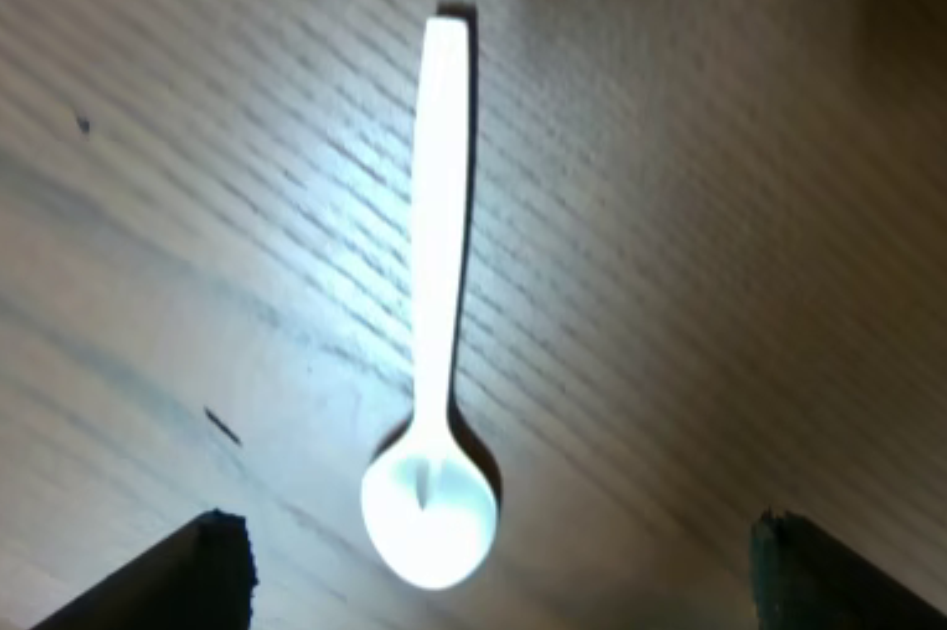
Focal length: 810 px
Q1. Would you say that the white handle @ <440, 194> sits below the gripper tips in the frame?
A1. No.

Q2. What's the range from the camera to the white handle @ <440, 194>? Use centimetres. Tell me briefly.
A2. 17.6 centimetres.

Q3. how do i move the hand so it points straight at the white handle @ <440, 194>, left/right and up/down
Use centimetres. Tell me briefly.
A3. Shift it 1.1 centimetres left and 1.0 centimetres up.

